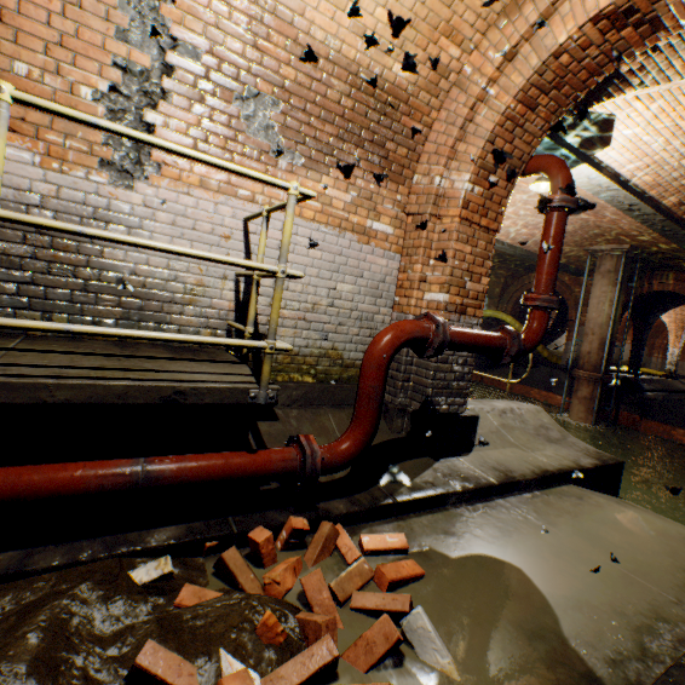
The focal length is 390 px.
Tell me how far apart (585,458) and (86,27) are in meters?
6.55

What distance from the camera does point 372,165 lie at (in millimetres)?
4033

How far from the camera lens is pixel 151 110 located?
302 cm

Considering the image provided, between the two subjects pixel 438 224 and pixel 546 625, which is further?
pixel 438 224

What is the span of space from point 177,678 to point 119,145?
331 cm

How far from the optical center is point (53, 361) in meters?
2.27

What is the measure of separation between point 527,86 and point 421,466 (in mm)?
3694

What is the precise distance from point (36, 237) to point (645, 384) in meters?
23.5

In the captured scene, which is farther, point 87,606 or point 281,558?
point 281,558

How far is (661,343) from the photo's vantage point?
30.7m

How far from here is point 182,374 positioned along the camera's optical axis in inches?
95.3

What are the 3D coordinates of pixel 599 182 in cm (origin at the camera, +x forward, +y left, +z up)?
(660, -460, 287)

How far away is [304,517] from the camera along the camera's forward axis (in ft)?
8.73

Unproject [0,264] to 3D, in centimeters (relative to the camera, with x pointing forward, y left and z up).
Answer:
(279, 238, 55)

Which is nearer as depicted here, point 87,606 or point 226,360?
point 87,606

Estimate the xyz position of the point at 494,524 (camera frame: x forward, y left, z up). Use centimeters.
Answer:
(317, -125, -148)

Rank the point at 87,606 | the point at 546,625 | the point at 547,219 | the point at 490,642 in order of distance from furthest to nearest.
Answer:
1. the point at 547,219
2. the point at 546,625
3. the point at 490,642
4. the point at 87,606

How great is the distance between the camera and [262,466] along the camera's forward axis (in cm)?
252

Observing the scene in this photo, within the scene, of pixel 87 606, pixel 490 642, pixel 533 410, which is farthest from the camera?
pixel 533 410

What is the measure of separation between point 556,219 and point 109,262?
13.4 ft

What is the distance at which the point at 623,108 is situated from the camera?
495 cm

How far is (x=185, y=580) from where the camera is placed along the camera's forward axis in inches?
82.7

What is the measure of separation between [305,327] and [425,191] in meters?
1.98
